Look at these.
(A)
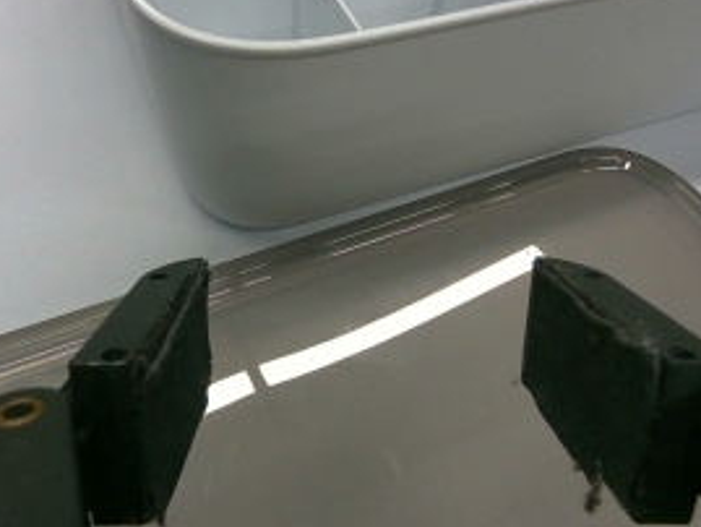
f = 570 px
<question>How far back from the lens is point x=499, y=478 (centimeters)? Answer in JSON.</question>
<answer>{"value_cm": 15.4}</answer>
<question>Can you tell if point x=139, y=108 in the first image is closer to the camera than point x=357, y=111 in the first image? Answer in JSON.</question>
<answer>{"value": false}</answer>
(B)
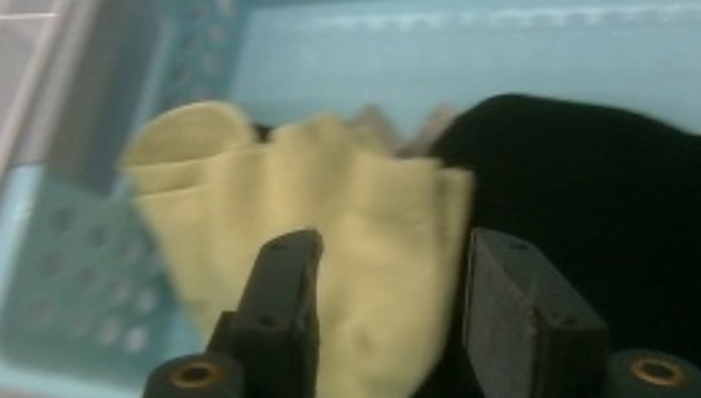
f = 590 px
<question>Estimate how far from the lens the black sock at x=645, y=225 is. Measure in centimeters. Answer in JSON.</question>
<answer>{"value_cm": 18.4}</answer>
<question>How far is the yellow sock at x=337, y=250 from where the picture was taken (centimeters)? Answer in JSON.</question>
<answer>{"value_cm": 17.8}</answer>
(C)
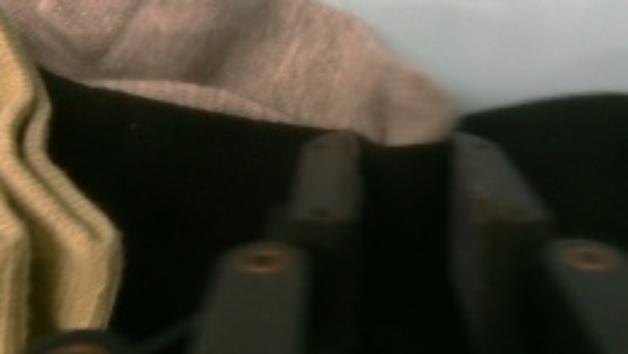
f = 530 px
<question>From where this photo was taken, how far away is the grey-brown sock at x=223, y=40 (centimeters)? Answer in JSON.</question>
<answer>{"value_cm": 10.3}</answer>
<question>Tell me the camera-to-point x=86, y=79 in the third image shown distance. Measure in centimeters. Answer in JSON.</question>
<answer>{"value_cm": 10.8}</answer>
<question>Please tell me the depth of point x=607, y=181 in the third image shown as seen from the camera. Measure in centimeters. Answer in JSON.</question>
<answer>{"value_cm": 9.4}</answer>
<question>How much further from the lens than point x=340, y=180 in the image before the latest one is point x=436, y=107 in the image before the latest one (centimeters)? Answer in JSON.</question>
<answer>{"value_cm": 5.8}</answer>
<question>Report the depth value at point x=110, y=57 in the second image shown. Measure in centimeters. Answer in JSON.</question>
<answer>{"value_cm": 20.6}</answer>
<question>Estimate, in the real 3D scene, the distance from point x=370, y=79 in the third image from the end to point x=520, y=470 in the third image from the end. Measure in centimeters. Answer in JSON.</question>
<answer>{"value_cm": 11.0}</answer>
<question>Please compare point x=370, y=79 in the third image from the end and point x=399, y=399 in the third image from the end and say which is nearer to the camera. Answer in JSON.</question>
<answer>{"value": "point x=370, y=79 in the third image from the end"}</answer>
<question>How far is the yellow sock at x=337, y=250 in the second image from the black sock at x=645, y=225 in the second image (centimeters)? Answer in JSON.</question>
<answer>{"value_cm": 9.6}</answer>
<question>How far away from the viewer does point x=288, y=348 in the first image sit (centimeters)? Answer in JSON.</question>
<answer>{"value_cm": 16.6}</answer>
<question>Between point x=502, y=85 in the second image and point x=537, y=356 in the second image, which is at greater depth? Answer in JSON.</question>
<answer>{"value": "point x=502, y=85 in the second image"}</answer>
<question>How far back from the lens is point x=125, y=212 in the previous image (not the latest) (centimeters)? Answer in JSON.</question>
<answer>{"value_cm": 21.1}</answer>
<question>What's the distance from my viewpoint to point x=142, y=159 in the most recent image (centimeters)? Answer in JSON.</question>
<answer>{"value_cm": 10.6}</answer>
